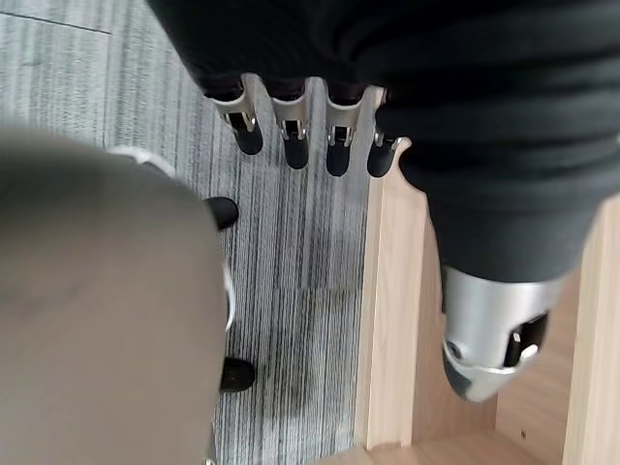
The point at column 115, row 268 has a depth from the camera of 5 inches.
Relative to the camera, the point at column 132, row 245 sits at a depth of 5 inches.
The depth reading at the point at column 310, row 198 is 25 inches.
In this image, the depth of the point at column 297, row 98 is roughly 5 inches.
